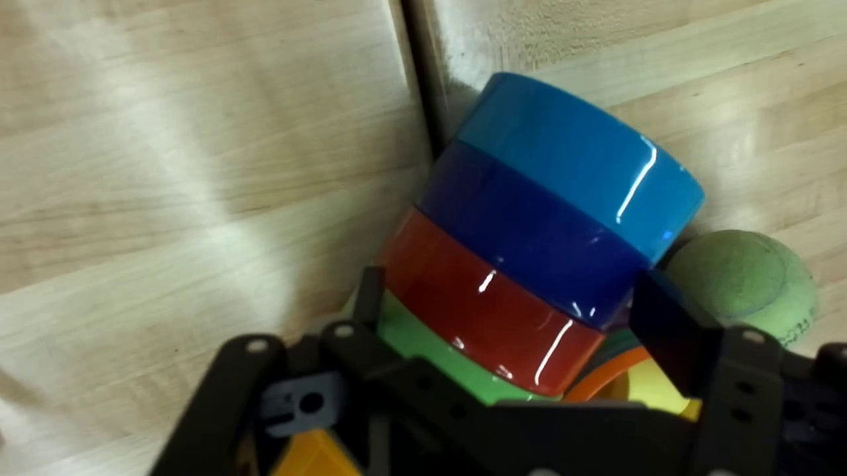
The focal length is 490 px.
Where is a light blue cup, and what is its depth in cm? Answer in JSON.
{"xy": [533, 126], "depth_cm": 14.6}
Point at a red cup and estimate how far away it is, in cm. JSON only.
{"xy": [533, 346], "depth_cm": 14.7}
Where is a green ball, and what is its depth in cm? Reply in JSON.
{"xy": [733, 270], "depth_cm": 22.7}
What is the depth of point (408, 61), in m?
0.203
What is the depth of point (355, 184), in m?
0.211
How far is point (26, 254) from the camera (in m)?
0.187
